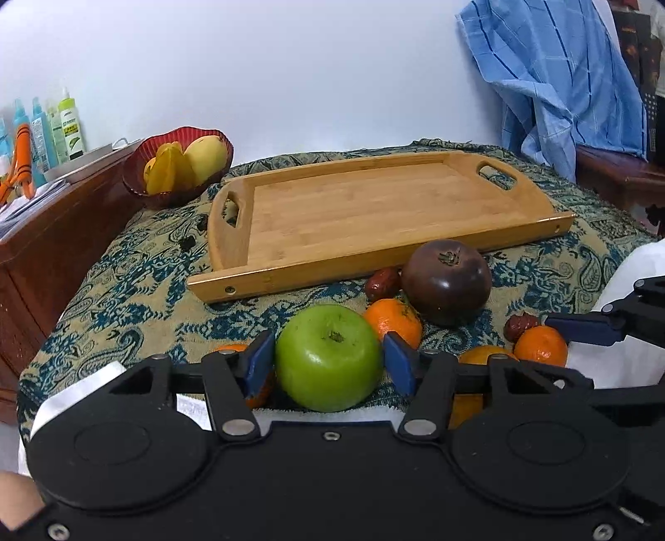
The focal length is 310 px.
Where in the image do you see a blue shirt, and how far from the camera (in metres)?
[561,83], 0.575 metres

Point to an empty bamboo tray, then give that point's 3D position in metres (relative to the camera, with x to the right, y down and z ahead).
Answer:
(374, 217), at (0.046, -0.048, 0.324)

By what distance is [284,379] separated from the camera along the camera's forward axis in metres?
0.141

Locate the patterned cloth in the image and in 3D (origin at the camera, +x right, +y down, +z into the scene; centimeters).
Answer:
(137, 283), at (-20.5, 2.3, 28.4)

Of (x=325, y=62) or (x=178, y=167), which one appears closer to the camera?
(x=178, y=167)

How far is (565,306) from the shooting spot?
20.5 centimetres

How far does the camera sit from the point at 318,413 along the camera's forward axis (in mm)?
150

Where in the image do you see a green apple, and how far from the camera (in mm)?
[328, 358], 136 mm

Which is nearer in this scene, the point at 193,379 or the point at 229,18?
the point at 193,379

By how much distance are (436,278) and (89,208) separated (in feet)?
1.747

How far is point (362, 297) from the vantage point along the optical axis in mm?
237

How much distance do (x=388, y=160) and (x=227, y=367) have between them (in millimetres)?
434

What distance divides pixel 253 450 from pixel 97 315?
298mm

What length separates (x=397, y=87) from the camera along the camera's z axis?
2.320ft

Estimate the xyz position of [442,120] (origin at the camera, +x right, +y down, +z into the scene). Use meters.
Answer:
(0.312, -0.399, 0.767)

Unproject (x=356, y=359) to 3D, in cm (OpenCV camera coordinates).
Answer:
(1.2, 4.5, 13.8)

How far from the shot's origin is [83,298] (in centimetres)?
28.3

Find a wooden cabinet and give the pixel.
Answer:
(46, 225)

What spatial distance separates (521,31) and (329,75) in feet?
1.800

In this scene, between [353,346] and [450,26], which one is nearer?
[353,346]

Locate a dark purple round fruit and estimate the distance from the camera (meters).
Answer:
[447,281], 0.193 meters

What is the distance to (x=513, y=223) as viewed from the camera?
252 mm

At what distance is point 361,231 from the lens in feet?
0.989
